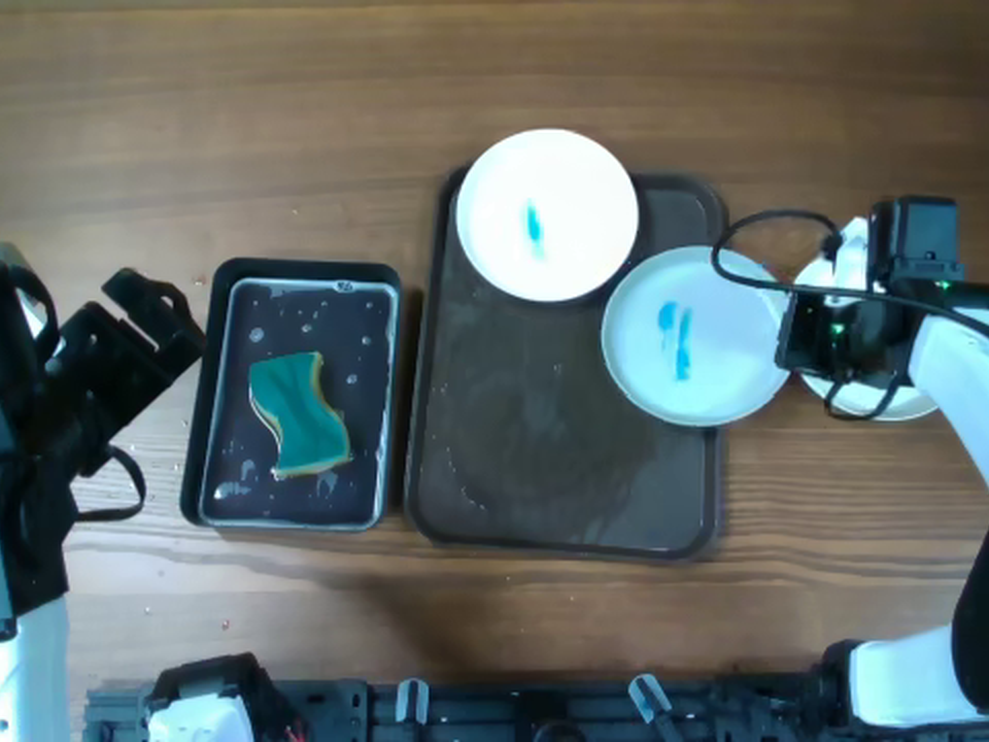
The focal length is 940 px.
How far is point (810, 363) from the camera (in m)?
0.800
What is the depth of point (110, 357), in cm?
54.7
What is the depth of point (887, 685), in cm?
63.5
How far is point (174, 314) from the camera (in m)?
0.563
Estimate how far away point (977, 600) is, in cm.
47.9
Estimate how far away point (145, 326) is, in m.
0.562
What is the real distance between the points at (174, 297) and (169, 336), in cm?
6.6
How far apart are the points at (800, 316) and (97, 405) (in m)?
0.558
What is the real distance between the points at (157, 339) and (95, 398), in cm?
5.9
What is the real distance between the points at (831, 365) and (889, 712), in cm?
28.7
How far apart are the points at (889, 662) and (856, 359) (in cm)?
23.9
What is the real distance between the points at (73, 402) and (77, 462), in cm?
3.4
